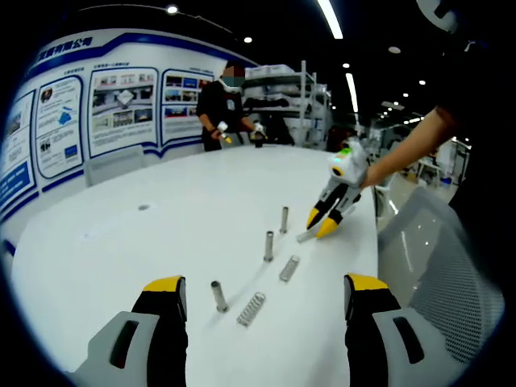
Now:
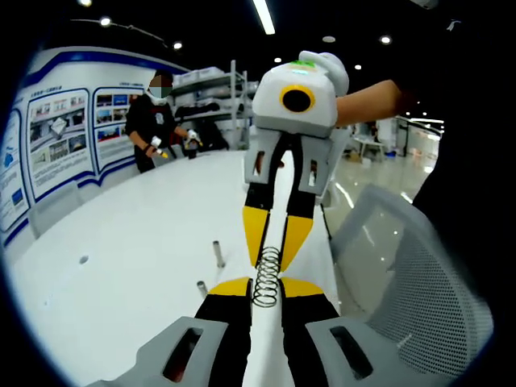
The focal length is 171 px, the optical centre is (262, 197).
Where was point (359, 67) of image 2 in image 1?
[423, 82]
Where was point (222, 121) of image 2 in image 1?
[289, 118]
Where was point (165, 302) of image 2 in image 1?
[225, 250]
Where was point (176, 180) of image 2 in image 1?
[244, 162]
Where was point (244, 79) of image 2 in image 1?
[314, 80]
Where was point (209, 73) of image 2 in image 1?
[279, 70]
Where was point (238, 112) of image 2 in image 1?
[306, 111]
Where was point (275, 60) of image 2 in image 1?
[343, 65]
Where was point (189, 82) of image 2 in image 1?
[260, 76]
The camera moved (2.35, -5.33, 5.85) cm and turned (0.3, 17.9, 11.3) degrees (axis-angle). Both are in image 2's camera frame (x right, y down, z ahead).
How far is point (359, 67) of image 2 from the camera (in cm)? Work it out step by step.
In image 1: (423, 82)
Lens distortion: too large to triangulate
Estimated depth ≈ 309.5 cm
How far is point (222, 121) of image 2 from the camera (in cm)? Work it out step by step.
In image 1: (289, 118)
Lens distortion: too large to triangulate
Estimated depth ≈ 231.5 cm
